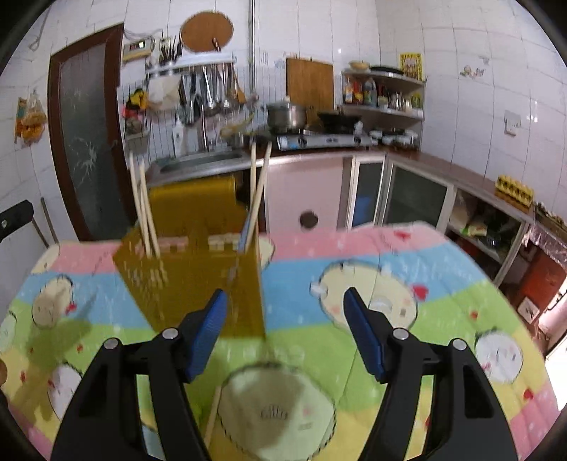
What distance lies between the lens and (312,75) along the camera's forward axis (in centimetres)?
138.7

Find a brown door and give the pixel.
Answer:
[85,142]

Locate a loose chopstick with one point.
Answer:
(212,415)

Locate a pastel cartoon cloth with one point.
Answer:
(354, 283)

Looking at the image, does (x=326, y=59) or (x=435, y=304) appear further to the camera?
(x=326, y=59)

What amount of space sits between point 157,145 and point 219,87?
559 millimetres

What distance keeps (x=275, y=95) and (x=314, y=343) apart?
1.614 metres

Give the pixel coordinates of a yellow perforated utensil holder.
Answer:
(198, 280)

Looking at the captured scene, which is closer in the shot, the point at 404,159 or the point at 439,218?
the point at 439,218

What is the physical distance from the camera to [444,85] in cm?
109.9

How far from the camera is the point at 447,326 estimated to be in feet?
0.690

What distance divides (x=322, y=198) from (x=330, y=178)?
135mm

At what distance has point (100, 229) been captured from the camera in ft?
4.081

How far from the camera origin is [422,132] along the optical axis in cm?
148.6

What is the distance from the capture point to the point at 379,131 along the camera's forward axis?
174.6 cm

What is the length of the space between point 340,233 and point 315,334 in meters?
0.221

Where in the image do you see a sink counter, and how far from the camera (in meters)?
[202, 160], 1.092 meters

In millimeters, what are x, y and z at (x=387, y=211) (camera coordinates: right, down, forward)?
(779, -159, 1513)

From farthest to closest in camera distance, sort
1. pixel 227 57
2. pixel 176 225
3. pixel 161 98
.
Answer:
pixel 227 57 > pixel 161 98 > pixel 176 225

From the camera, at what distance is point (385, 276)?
0.307 m

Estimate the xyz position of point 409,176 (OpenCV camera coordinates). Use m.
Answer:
(0.826, -0.368, 1.236)

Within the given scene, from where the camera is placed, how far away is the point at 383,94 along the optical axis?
4.821ft
